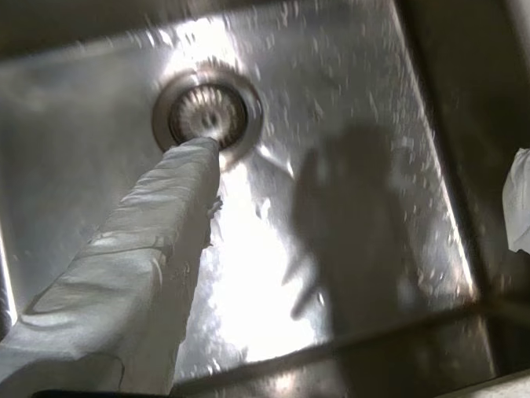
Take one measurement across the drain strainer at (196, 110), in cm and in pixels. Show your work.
Actual size ≈ 11.7 cm
Endpoints: (157, 99), (259, 128)
Apparent size = √((259 - 157)² + (128 - 99)²) = 106 px
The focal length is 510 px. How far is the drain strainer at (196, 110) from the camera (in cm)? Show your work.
Depth = focal length × actual size / apparent size = 510 × 11.7 / 106 = 56.3 cm
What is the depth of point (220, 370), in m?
0.511
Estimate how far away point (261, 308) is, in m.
0.523
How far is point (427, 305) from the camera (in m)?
0.521
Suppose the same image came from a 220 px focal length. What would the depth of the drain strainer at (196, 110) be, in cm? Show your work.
Depth = focal length × actual size / apparent size = 220 × 11.7 / 106 = 24.3 cm
